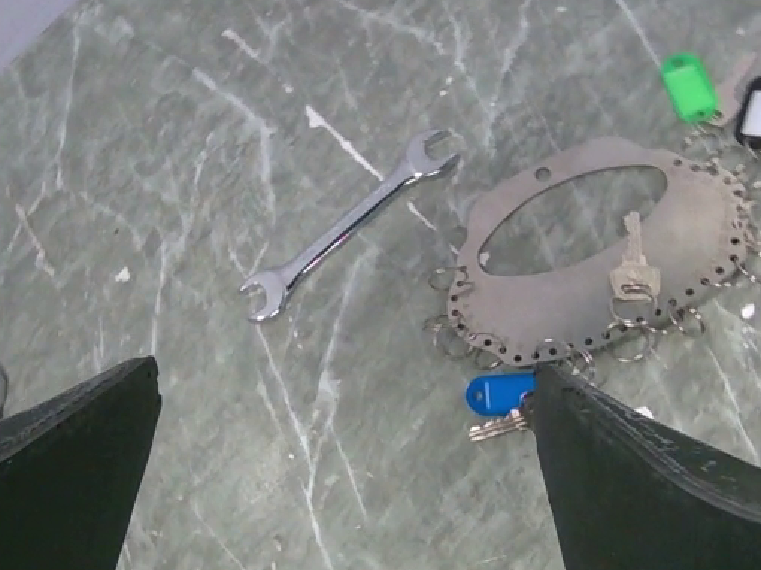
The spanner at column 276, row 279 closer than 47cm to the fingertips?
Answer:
yes
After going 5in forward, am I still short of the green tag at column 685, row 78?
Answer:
yes
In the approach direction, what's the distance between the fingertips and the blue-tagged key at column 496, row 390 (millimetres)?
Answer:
In the gripper's forward direction, the gap from the tips to the blue-tagged key at column 496, row 390 measures 105mm.
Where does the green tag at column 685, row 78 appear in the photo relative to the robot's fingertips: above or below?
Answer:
In the photo, the green tag at column 685, row 78 is above the robot's fingertips.
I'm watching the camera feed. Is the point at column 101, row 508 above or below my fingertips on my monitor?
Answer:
The point at column 101, row 508 appears below the fingertips in the 2D image.
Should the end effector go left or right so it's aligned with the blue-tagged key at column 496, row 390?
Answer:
For alignment with the blue-tagged key at column 496, row 390, the direction of travel is right.
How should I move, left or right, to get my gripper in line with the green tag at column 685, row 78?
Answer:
Measured against the claw, the green tag at column 685, row 78 lies right.
